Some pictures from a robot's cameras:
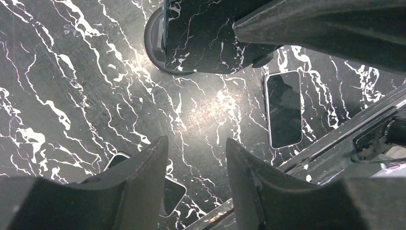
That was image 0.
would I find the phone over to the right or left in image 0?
right
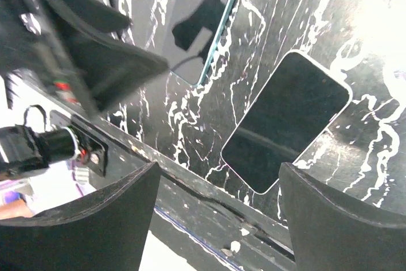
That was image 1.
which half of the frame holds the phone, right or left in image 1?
right
